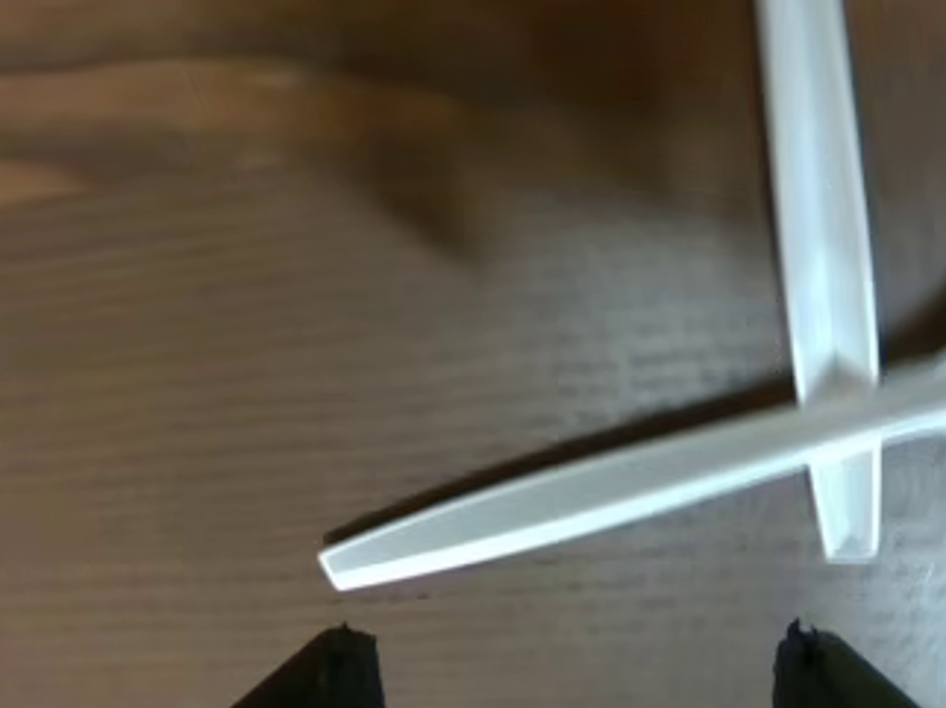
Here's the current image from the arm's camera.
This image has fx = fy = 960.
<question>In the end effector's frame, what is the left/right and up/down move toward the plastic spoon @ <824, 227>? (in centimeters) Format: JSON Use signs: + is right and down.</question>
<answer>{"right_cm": 3.6, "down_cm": -3.0}</answer>
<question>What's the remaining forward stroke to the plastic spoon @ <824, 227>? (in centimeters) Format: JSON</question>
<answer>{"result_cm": 5.1}</answer>
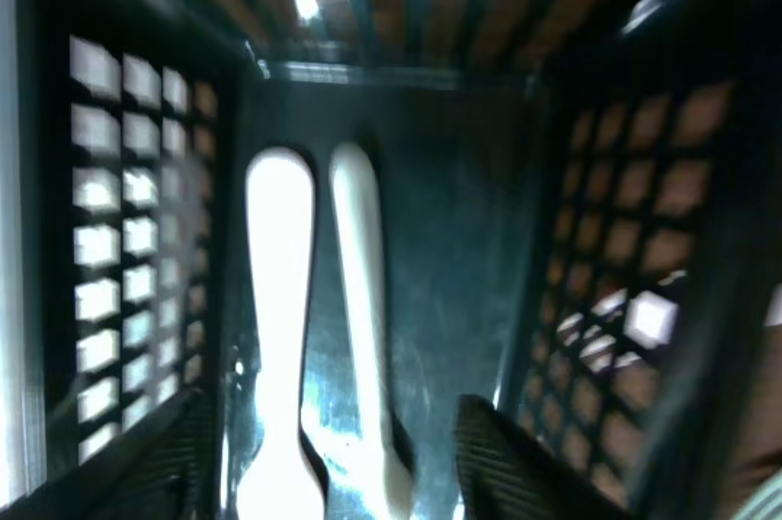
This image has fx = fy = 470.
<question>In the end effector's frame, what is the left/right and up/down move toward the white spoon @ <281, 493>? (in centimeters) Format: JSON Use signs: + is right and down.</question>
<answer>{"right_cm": -1.9, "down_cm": 8.7}</answer>
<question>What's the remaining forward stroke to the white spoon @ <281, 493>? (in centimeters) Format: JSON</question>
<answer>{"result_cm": 5.5}</answer>
